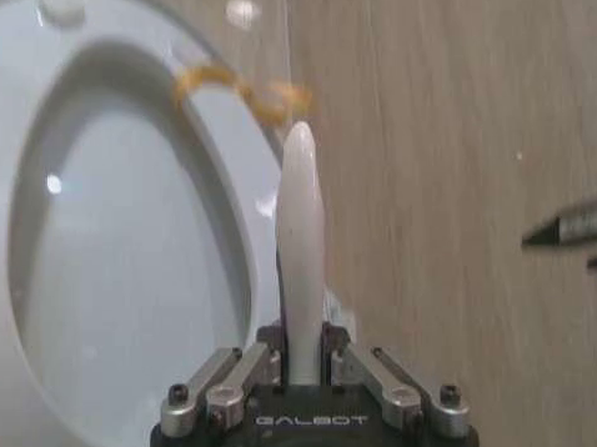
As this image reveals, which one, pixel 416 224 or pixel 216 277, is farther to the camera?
pixel 416 224

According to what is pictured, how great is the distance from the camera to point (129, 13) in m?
0.426

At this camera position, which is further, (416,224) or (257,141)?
(416,224)

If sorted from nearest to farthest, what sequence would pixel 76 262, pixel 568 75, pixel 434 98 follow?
1. pixel 76 262
2. pixel 568 75
3. pixel 434 98

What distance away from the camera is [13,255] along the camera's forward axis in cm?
31.5

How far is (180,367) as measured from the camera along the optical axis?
15.26 inches

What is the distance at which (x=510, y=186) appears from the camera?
584 millimetres

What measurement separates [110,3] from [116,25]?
0.075 ft

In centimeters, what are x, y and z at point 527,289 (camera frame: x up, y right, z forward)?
(-6.6, 30.8, 55.5)

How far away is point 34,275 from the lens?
33.5cm

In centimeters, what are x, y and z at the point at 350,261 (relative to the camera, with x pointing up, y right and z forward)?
(-5.6, 9.9, 79.6)

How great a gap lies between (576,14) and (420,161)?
0.850 feet

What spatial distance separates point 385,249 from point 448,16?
0.317 metres

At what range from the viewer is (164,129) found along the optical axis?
44.5cm

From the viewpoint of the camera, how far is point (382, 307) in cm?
73.2

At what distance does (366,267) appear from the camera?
2.514ft

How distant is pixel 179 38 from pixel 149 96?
0.211 feet

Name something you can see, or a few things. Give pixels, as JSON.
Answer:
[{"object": "white handle", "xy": [296, 245]}]
